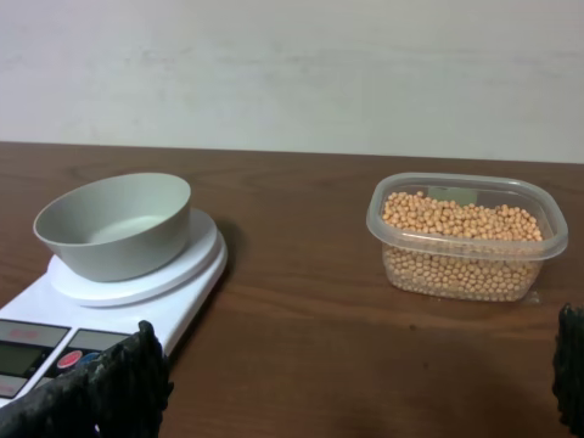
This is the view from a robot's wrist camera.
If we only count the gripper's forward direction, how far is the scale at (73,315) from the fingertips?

0.173 m

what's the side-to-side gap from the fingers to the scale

left by 0.217 m

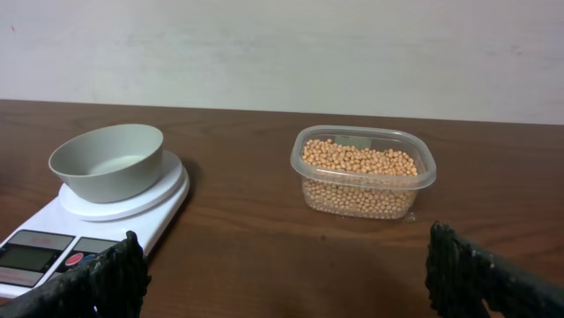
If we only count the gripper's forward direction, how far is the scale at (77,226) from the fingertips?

0.174 m

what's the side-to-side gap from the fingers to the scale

left by 0.219 m

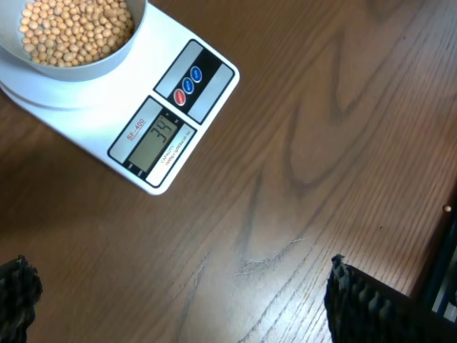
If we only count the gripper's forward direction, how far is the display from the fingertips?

0.195 m

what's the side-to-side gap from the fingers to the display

left by 0.024 m

